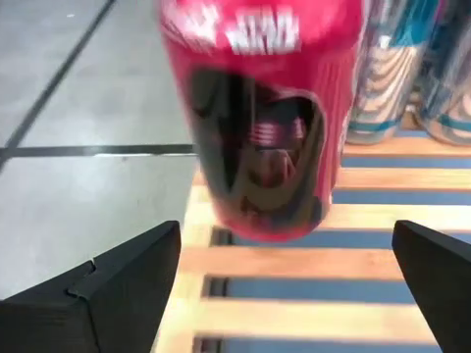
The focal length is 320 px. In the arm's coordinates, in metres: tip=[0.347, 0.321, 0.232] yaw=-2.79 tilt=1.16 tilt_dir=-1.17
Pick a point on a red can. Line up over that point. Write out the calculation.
Red can: pixel (260, 117)
Spot straight below the gripper: (294, 317)
Error right in the picture ≈ -0.006 m
Error up in the picture ≈ 0.025 m
Picture right, in the arm's axes = (cos(yaw), sin(yaw)) = (cos(-2.79), sin(-2.79)) = (-0.939, -0.344)
Picture up, in the arm's axes = (-sin(yaw), cos(yaw)) = (0.344, -0.939)
Move = error right × picture right + error up × picture up = -0.006 × (-0.939, -0.344) + 0.025 × (0.344, -0.939) = (0.014, -0.021) m
Target = tip + move = (0.347, 0.321) + (0.014, -0.021) = (0.361, 0.300) m
Length of the move = √(0.014² + (-0.021)²) = 0.025 m
Lined up already (within 0.02 m)? 0.025 ≥ 0.02, so no
